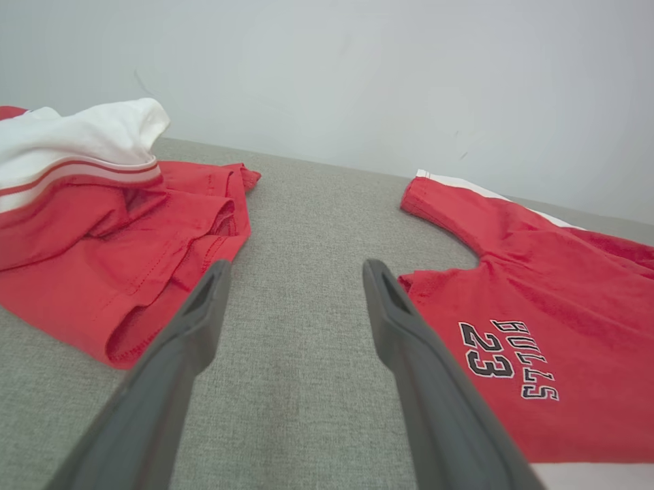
1. Camera-to-shorts near (573,285) range in cm?
29.9
2. Camera-to-pixel (318,328) range in cm?
20.8
3. Camera-to-pixel (59,337) range in cm?
15.8
4. Camera-to-pixel (246,376) range in cm?
17.7
5. Camera-to-pixel (32,250) range in cm?
17.4
6. Camera-to-pixel (511,361) range in cm?
22.2
7. Tell me which of pixel (503,246) and pixel (621,326) is more distant from the lens.
pixel (503,246)
